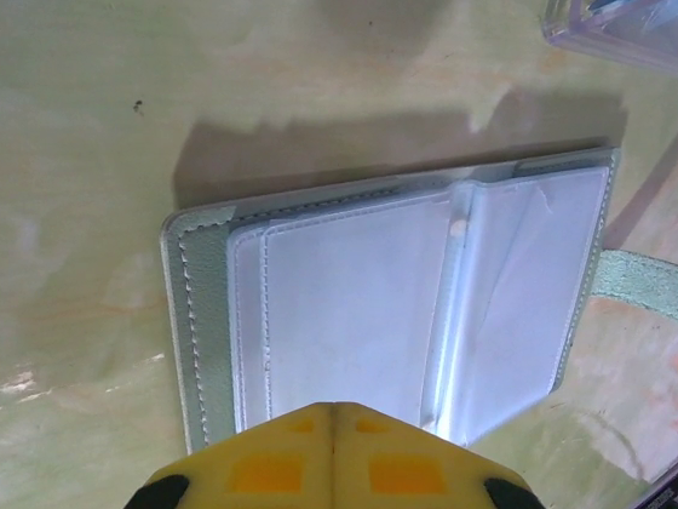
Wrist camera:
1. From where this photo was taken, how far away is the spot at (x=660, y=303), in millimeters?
185 mm
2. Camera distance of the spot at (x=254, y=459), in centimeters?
7.1 cm
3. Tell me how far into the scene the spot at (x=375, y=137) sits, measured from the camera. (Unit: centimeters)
11.2 cm
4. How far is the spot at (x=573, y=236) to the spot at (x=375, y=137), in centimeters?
8.9 cm
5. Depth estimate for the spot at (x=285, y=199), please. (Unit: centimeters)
10.1 cm
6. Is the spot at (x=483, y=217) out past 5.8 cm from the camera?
yes
